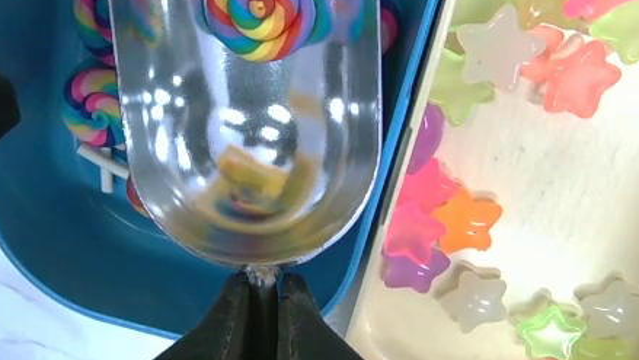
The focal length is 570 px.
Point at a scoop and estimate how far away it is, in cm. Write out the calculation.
Pixel: (255, 156)
Edge pixels: (120, 108), (381, 100)
Size in the image = √((381 - 120)² + (108 - 100)²) = 261 px
Physical size ≈ 6.0 cm
Distance = focal length · physical size / size in the image = 570 · 6.0 / 261 = 13.1 cm
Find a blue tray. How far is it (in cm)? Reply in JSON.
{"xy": [77, 241], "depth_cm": 18.0}
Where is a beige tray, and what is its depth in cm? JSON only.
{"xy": [636, 193], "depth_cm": 16.9}
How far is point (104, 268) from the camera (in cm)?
18.1
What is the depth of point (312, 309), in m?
0.117
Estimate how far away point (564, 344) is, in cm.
19.0
